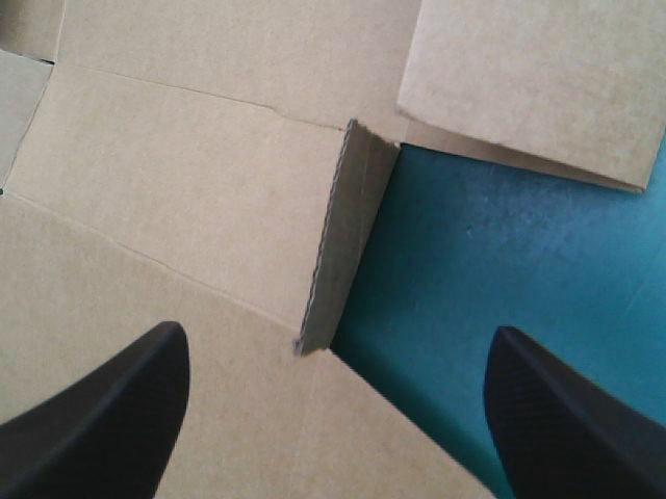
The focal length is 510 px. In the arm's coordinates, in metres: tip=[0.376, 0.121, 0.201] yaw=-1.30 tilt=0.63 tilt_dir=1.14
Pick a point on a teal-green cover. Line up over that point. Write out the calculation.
Teal-green cover: pixel (500, 261)
Going straight down, the gripper lands at: (465, 307)
Error right in the image ≈ 0.014 m
Error up in the image ≈ 0.021 m
Image right, in the arm's axes = (cos(yaw), sin(yaw)) = (cos(-1.30), sin(-1.30)) = (0.267, -0.964)
Image up, in the arm's axes = (-sin(yaw), cos(yaw)) = (0.964, 0.267)
Move = error right * image right + error up * image up = 0.014 * (0.267, -0.964) + 0.021 * (0.964, 0.267) = (0.024, -0.008) m
Goal = tip + move = (0.376, 0.121) + (0.024, -0.008) = (0.400, 0.113) m
Distance to move = sqrt(0.024^2 + (-0.008)^2) = 0.025 m
Lined up before the move (within 0.02 m)? 0.025 >= 0.02, so no
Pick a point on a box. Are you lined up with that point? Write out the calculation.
Box: pixel (187, 177)
Going straight down, the gripper lands at: (465, 307)
Error right in the image ≈ -0.165 m
Error up in the image ≈ 0.063 m
Image right, in the arm's axes = (cos(yaw), sin(yaw)) = (cos(-1.30), sin(-1.30)) = (0.267, -0.964)
Image up, in the arm's axes = (-sin(yaw), cos(yaw)) = (0.964, 0.267)
Move = error right * image right + error up * image up = -0.165 * (0.267, -0.964) + 0.063 * (0.964, 0.267) = (0.017, 0.176) m
Goal = tip + move = (0.376, 0.121) + (0.017, 0.176) = (0.393, 0.297) m
Distance to move = sqrt(0.017^2 + 0.176^2) = 0.177 m
Lined up (within 0.02 m)? 0.177 >= 0.02, so no
